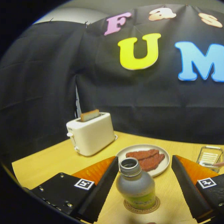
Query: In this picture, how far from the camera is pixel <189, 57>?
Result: 37.8cm
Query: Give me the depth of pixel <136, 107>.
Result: 60.1cm
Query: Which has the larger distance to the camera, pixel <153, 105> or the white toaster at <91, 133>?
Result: pixel <153, 105>
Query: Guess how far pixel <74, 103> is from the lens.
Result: 96.7cm
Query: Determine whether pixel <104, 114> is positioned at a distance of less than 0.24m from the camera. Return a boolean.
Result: false
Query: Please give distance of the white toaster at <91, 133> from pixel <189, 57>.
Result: 61.7cm
